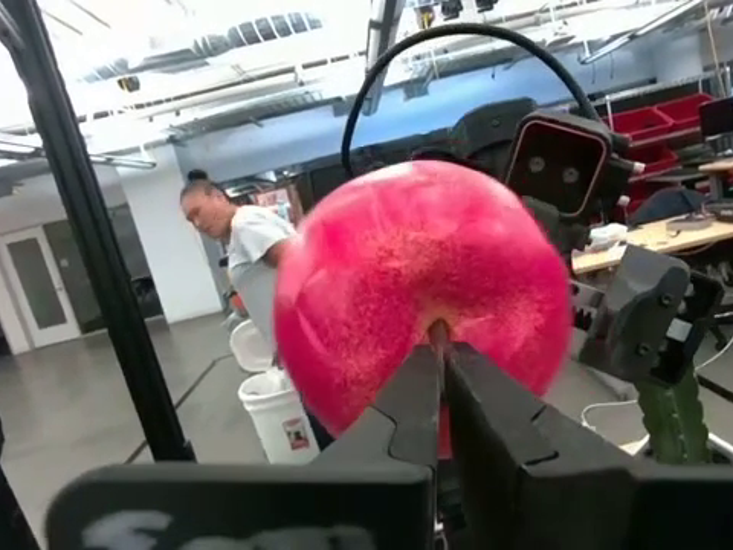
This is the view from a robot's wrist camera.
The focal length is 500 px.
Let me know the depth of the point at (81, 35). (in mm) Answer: ~3695 millimetres
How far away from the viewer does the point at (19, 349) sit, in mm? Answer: ~5657 millimetres
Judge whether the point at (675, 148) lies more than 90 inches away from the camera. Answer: yes
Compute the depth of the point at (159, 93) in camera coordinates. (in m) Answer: ~4.656 metres
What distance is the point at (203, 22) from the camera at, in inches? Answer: ~146.0 inches
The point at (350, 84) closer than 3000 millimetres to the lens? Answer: no
